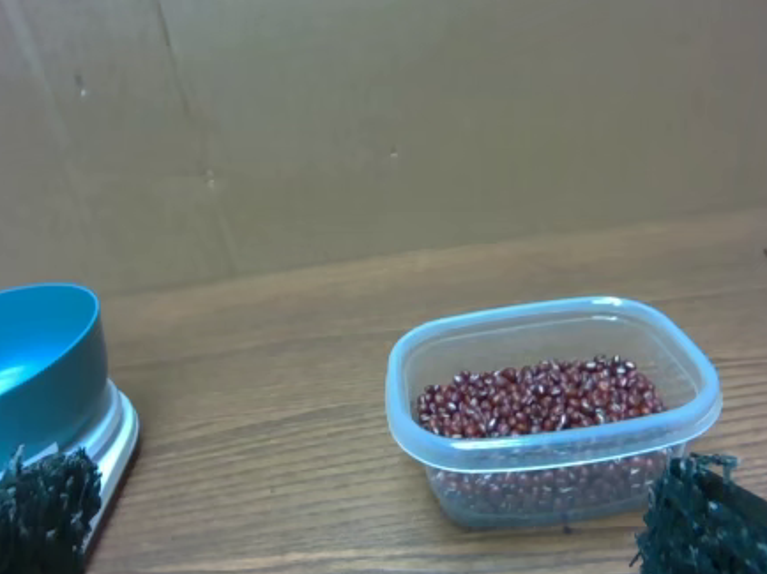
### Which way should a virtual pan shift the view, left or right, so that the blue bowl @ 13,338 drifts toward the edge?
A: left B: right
B: right

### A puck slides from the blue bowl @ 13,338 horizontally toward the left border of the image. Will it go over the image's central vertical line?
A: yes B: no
B: no

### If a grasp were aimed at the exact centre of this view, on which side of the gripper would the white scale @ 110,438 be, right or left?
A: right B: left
B: left

